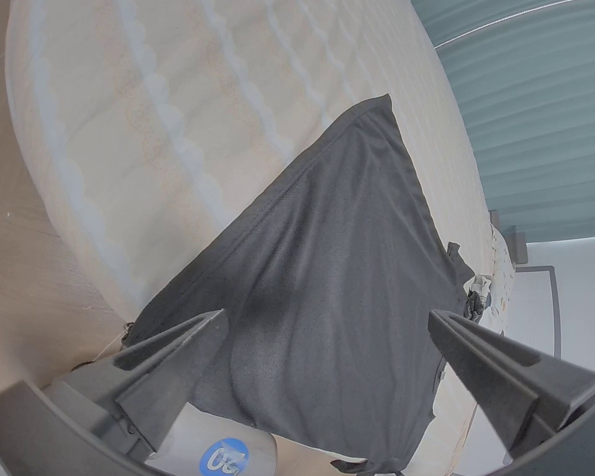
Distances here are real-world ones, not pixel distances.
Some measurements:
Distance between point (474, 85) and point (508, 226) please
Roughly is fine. about 121 cm
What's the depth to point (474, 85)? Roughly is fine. about 89 cm
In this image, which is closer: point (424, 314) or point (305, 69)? point (305, 69)
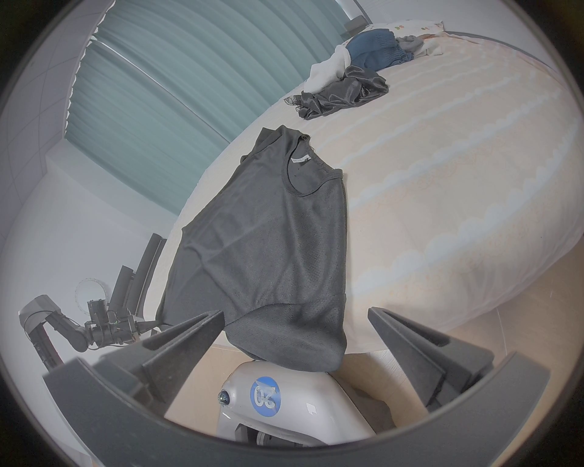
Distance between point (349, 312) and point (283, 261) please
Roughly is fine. about 9 cm
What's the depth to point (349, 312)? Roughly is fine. about 12 cm
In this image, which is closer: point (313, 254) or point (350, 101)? point (313, 254)
